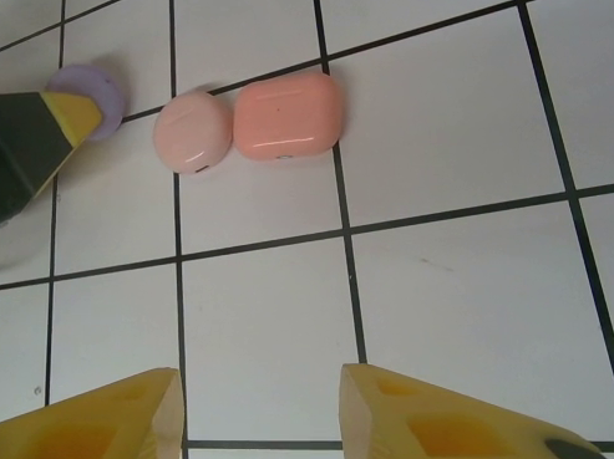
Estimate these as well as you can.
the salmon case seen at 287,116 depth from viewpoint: 0.255 m
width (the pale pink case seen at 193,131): 0.048 m
